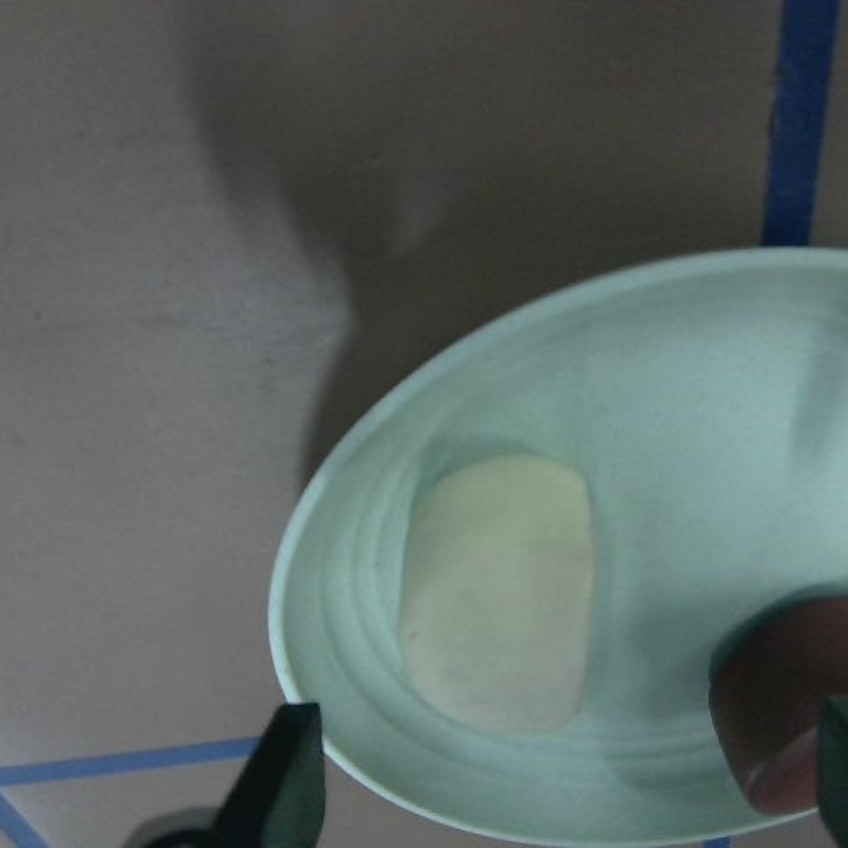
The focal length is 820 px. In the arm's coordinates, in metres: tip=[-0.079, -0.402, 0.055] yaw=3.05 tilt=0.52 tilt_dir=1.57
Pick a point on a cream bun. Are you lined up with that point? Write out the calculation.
Cream bun: at (500, 592)
Spot straight below the gripper: (554, 652)
Gap right in the image ≈ -0.011 m
Gap up in the image ≈ 0.016 m
Image right, in the arm's axes = (cos(yaw), sin(yaw)) = (cos(3.05), sin(3.05)) = (-0.996, 0.091)
Image up, in the arm's axes = (-sin(yaw), cos(yaw)) = (-0.091, -0.996)
Move = gap right * image right + gap up * image up = -0.011 * (-0.996, 0.091) + 0.016 * (-0.091, -0.996) = (0.009, -0.017) m
Goal = tip + move = (-0.079, -0.402) + (0.009, -0.017) = (-0.070, -0.419) m
Length of the move = sqrt(0.009^2 + (-0.017)^2) = 0.019 m
Lined up (within 0.02 m)? 0.019 < 0.02, so yes
